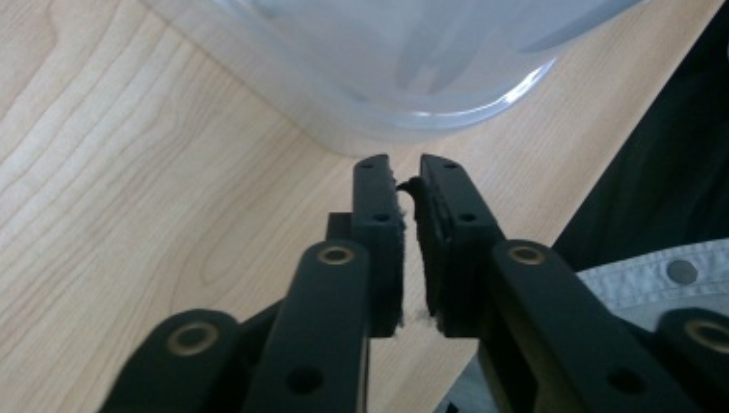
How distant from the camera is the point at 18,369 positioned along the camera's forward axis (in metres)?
0.184

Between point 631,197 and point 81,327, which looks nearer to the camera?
point 81,327

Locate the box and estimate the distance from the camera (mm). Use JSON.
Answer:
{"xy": [400, 45], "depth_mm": 204}

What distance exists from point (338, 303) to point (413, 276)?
5.83 inches

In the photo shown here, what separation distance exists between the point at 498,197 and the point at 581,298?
6.13 inches

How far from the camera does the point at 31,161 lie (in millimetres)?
183

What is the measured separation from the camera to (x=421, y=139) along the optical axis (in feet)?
0.680

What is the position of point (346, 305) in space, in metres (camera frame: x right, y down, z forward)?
(-0.003, 0.015, 0.064)

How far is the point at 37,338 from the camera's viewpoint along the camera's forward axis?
185 mm

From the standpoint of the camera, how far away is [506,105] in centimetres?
21.4

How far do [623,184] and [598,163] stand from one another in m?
0.094

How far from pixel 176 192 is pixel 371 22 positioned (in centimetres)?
12.3

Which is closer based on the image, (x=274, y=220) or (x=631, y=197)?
(x=274, y=220)

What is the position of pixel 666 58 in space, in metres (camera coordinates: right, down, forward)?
(0.169, -0.083, 0.227)

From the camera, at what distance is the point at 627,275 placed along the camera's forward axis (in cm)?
24.7

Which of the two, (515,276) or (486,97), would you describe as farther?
(486,97)

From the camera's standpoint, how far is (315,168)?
0.657ft

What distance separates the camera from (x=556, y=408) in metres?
0.053
